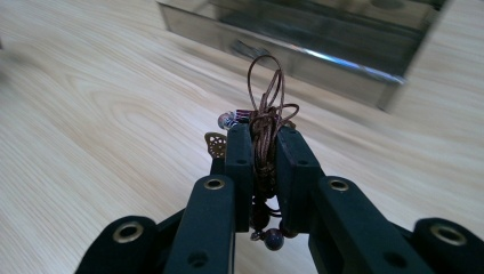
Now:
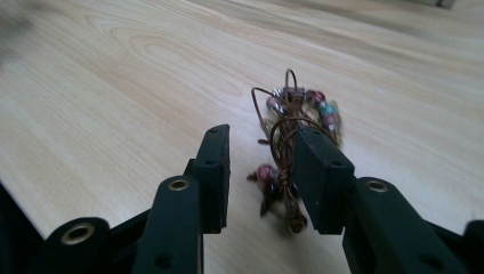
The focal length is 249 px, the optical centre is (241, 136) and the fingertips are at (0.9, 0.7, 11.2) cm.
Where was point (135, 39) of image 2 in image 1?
[115, 105]
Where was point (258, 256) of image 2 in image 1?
out of view
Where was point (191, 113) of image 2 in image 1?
[163, 186]
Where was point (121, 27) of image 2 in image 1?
[102, 92]
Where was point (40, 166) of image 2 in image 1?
out of view
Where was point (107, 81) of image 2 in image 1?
[83, 147]
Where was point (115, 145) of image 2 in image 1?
[83, 218]
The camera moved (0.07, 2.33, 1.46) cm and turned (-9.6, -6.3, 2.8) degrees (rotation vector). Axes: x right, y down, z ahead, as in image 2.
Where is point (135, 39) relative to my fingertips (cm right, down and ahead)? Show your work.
Match in image 1: (115, 105)
Lens distortion: small
Corrected for the turn = (115, 105) rotated by (9.6, 6.3, -2.8) degrees = (142, 69)
Shift in y = 69 − 39 = 30 px
Pixels from centre = 69 − 136 = -67 px
Depth = (focal length × move down − pixels from centre × move ahead) ÷ shift = (249 × 2.33 − (-67) × 1.46) ÷ 30 = (580.17 − (-97.82)) ÷ 30 = 677.99 ÷ 30 = 22.6 cm
Right of the camera = (x − centre x) × depth ÷ focal length = (135 − 241) × 22.6 ÷ 249 = -9.6 cm
Down from the camera = (y − centre y) × depth ÷ focal length = (39 − 136) × 22.6 ÷ 249 = -8.8 cm
From the fingertips = (right, down, depth) − fingertips = (-9.6, -8.8, 22.6) − (0.9, 0.7, 11.2) = (-10.5, -9.5, 11.4) cm
Between the fingers? no
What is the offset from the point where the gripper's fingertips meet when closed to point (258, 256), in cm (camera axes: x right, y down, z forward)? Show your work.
Match in image 1: out of view, so can't triangulate
Depth ≈ 11.4 cm
Right of the camera = (x − centre x) × depth ÷ focal length = (258 − 241) × 11.4 ÷ 249 = 0.8 cm
Down from the camera = (y − centre y) × depth ÷ focal length = (256 − 136) × 11.4 ÷ 249 = 5.5 cm
From the fingertips = (right, down, depth) − fingertips = (0.8, 5.5, 11.4) − (0.9, 0.7, 11.2) = (-0.1, 4.8, 0.2) cm
Between the fingers? no
